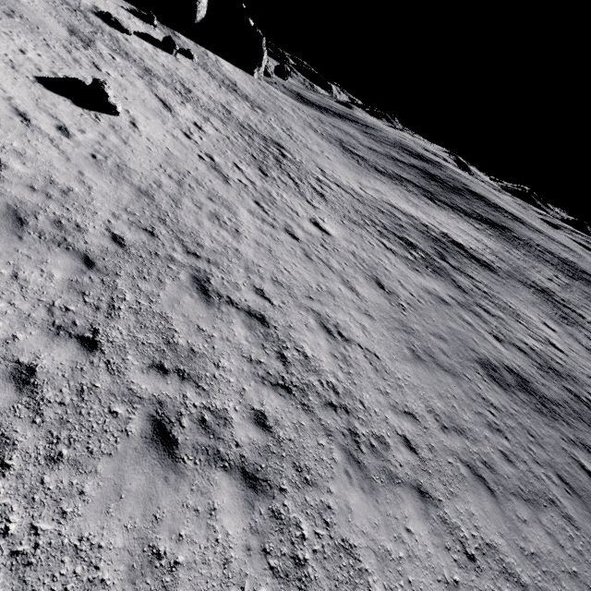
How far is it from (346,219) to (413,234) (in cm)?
819

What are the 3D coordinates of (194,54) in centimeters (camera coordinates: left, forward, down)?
(1084, 3167, -2578)

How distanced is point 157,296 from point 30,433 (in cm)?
350

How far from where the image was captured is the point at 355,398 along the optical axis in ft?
26.4

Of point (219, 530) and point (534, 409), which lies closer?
point (219, 530)

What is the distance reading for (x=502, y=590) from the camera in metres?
6.10

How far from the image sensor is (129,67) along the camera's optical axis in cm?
1847

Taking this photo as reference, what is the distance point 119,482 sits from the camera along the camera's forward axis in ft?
14.3

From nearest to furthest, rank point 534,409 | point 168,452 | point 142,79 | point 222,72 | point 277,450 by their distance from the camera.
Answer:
point 168,452 → point 277,450 → point 534,409 → point 142,79 → point 222,72

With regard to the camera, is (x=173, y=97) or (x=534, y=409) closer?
(x=534, y=409)

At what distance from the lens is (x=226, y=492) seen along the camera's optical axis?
4.99m

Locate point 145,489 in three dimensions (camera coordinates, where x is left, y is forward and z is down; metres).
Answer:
(2.27, 4.46, 2.93)

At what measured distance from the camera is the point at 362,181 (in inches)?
1264

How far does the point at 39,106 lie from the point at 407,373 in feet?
50.6

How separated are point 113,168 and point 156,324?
21.8ft

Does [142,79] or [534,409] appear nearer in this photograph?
[534,409]

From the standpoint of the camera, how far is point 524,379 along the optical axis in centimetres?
1364

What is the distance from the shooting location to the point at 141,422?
5.06 meters

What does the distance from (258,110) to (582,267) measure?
5009cm

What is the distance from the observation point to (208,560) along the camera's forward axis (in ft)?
14.0

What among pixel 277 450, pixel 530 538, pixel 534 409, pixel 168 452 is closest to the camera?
pixel 168 452

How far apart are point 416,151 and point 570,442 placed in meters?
75.1

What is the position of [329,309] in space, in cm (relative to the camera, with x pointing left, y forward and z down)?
(-121, 1061, 51)
